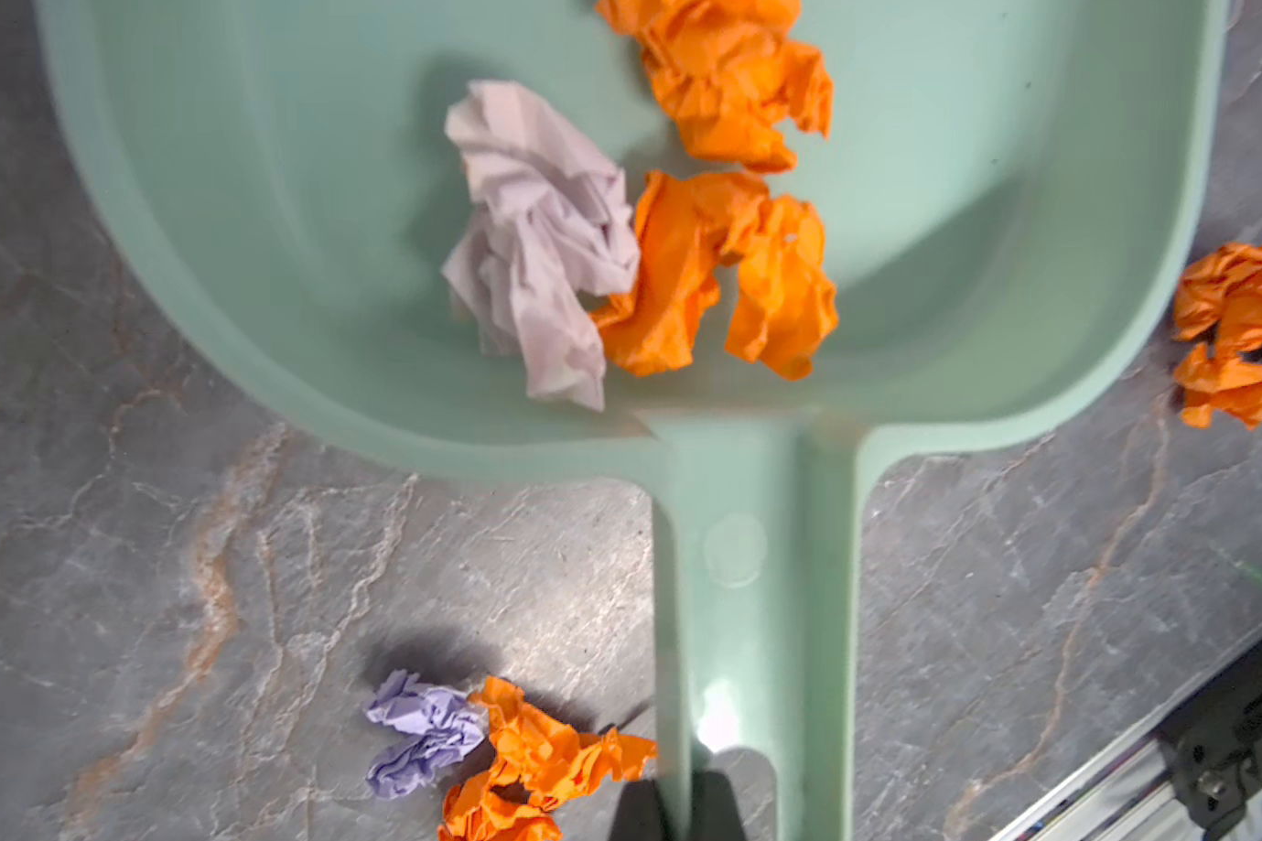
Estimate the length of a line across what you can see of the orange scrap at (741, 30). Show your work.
True size ≈ 2.3 cm
Edges: (647, 72), (799, 6)
Size in the image = √((799 - 647)² + (72 - 6)²) = 166 px
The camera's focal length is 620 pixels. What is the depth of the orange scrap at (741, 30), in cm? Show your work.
Distance = focal length × true size / size in the image = 620 × 2.3 / 166 = 8.6 cm
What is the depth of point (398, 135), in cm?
9.1
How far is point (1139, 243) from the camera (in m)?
0.096
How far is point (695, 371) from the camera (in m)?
0.105
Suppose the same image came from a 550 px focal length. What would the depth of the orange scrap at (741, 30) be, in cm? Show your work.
Distance = focal length × true size / size in the image = 550 × 2.3 / 166 = 7.6 cm
